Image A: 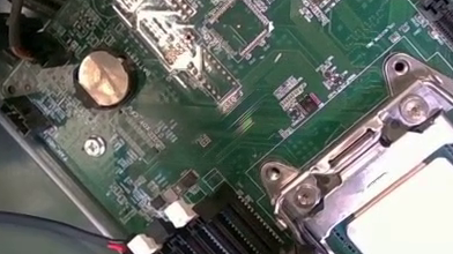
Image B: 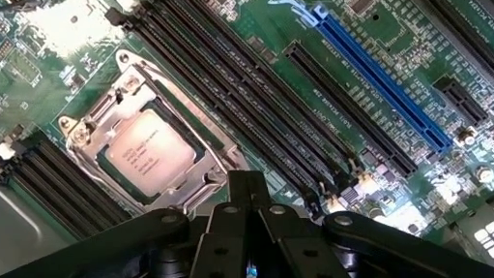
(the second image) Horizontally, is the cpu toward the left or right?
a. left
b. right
a

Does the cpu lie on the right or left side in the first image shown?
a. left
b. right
b

